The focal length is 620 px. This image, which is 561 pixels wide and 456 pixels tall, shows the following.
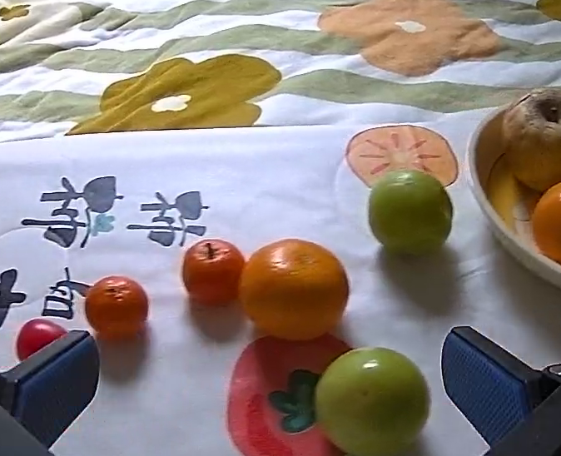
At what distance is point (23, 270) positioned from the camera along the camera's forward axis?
1.250 feet

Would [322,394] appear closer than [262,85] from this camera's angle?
Yes

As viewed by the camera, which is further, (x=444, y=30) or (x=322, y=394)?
(x=444, y=30)

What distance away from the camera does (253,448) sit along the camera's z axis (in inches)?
11.71

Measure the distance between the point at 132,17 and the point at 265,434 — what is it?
91.3 centimetres

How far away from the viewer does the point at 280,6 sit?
1015mm

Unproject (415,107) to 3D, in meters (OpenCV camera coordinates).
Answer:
(0.181, -0.159, 0.805)

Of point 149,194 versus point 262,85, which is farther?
point 262,85

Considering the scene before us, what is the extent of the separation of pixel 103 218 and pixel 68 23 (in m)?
0.748

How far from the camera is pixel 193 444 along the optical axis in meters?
0.299

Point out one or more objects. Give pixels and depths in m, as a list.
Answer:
- cloth [181, 169]: 0.449 m

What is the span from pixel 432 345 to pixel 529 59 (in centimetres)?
71.8

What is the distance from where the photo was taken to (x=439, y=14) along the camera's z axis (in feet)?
3.252

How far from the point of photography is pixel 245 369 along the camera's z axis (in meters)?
0.331

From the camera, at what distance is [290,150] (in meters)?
0.462

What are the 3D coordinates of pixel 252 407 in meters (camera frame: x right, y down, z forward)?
(-0.014, 0.093, 0.314)

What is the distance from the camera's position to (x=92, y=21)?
1.030 meters

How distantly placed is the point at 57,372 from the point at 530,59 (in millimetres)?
939
